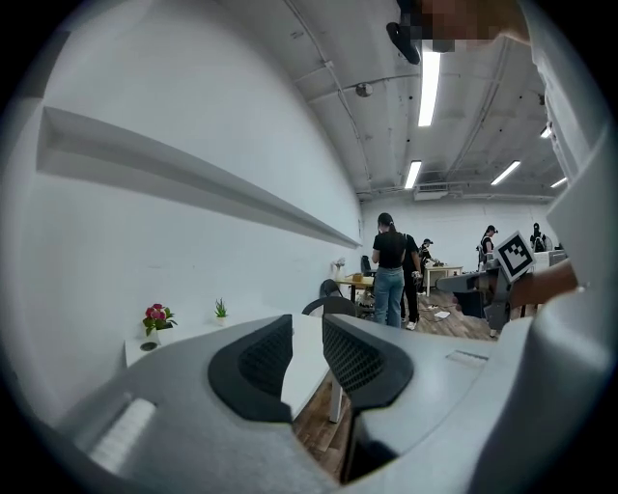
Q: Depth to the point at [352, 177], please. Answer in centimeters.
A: 351.8 cm
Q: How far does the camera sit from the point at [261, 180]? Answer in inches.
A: 30.8 in
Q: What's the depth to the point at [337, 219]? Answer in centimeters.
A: 215.2 cm
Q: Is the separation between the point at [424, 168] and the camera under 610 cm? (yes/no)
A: Yes
